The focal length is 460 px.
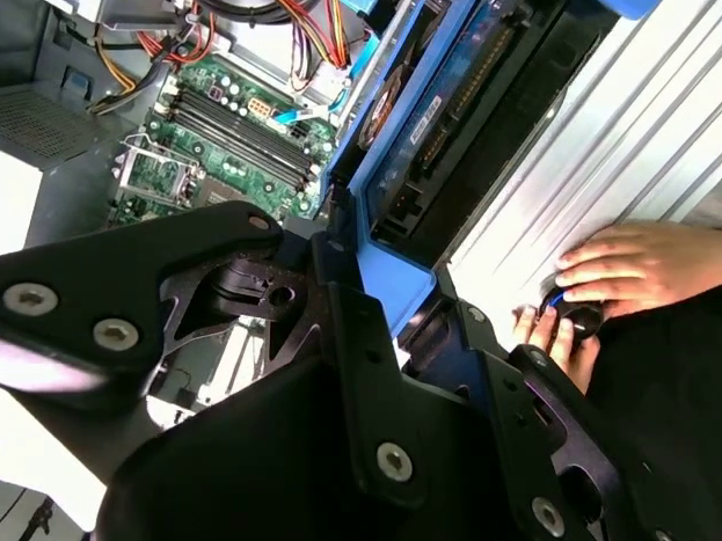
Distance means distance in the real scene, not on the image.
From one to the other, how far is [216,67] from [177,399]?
292 mm

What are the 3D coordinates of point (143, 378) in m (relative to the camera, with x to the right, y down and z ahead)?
(-0.031, 0.015, 0.065)

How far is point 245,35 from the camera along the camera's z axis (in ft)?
1.32

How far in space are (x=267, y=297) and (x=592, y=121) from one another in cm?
43.6

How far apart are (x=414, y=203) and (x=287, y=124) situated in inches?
12.68

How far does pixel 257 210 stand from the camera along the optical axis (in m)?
0.11

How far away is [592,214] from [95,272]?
50.3 centimetres

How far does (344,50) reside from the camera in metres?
0.36

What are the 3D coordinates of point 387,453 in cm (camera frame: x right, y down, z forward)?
(0.4, 2.6, 6.5)

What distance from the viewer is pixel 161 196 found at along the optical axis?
1.484 ft

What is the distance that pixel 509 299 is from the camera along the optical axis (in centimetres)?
53.1

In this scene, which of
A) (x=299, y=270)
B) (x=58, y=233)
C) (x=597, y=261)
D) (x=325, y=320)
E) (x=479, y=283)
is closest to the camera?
(x=325, y=320)

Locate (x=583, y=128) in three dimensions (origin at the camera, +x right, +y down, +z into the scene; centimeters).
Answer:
(21.5, -13.8, 44.1)

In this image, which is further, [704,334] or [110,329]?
[704,334]

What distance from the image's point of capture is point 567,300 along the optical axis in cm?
48.9

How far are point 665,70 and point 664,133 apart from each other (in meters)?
0.06

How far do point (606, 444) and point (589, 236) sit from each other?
447 mm

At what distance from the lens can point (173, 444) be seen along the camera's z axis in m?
0.06

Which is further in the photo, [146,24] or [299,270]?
[146,24]

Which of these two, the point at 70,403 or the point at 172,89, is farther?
the point at 172,89

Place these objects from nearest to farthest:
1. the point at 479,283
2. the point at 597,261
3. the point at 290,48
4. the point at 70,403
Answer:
the point at 70,403 → the point at 290,48 → the point at 597,261 → the point at 479,283

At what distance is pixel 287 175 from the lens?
0.44 meters

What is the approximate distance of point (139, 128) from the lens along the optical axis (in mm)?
433
